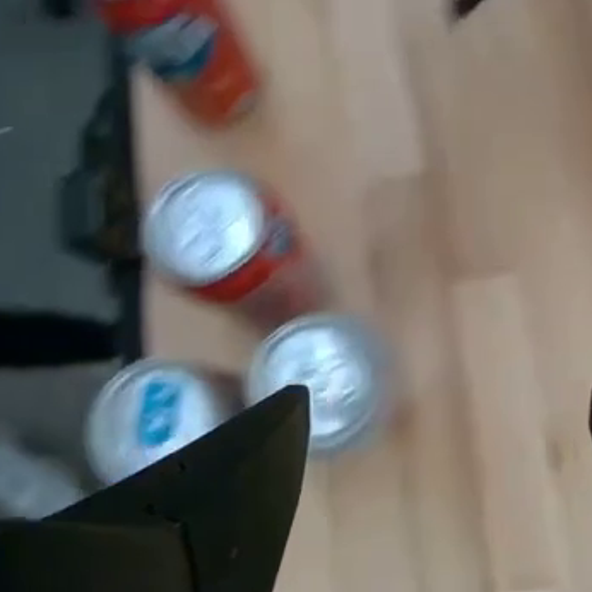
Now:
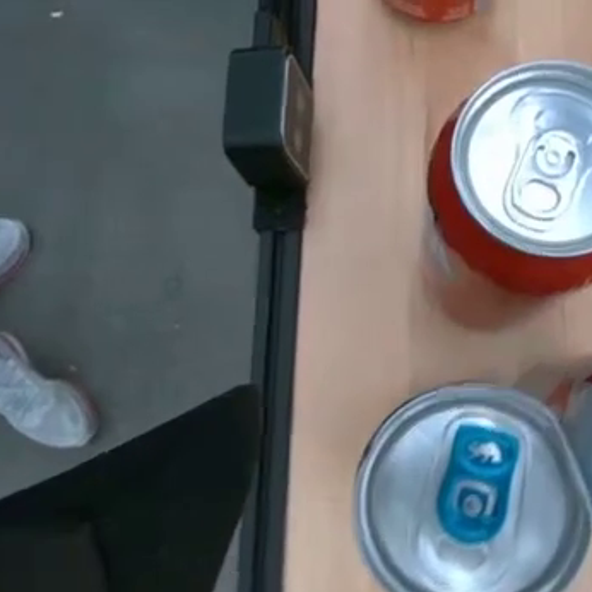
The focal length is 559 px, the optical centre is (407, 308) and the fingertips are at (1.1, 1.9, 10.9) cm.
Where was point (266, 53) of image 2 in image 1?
[80, 184]
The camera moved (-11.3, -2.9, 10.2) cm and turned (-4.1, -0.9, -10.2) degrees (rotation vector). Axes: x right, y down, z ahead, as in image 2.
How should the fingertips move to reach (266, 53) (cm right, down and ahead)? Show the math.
In image 1: (80, 184)
Lens distortion: small
Without the rotation = (80, 184) rotated by (4.1, 0.9, 10.2) degrees = (115, 86)
Shift in x = 115 - 266 = -151 px
Pixels from centre = 115 - 407 = -292 px
Depth = (focal length * move right - pixels from centre * move ahead) / shift = (559 * (-11.3) - (-292) * 10.2) / (-151) = (-6316.7 - (-2978.4)) / (-151) = -3338.3 / (-151) = 22.1 cm
Right of the camera = (x - centre x) * depth / focal length = (266 - 407) * 22.1 / 559 = -5.6 cm
Down from the camera = (y - centre y) * depth / focal length = (53 - 308) * 22.1 / 559 = -10.1 cm
From the fingertips = (right, down, depth) - fingertips = (-5.6, -10.1, 22.1) - (1.1, 1.9, 10.9) = (-6.7, -12.0, 11.2) cm
Between the fingers? no
